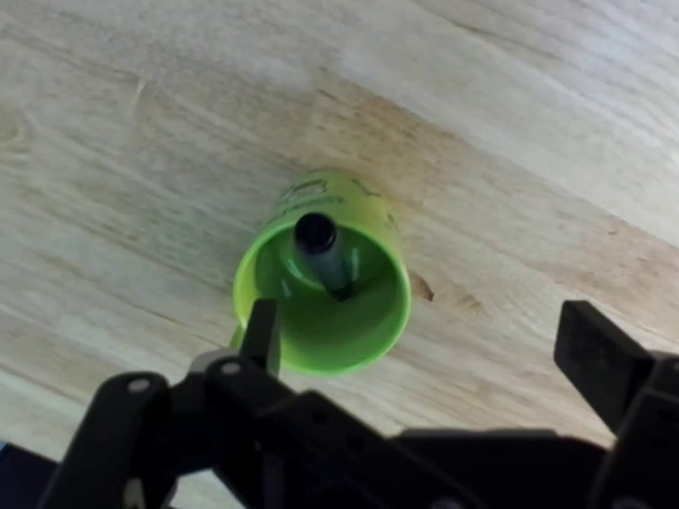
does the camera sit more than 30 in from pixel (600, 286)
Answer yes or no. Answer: No.
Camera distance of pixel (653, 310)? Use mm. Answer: 348
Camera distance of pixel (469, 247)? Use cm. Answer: 33.7
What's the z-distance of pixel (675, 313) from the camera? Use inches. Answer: 13.7
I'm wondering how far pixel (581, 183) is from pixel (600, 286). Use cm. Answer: 7.3
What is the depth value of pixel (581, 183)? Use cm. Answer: 31.8
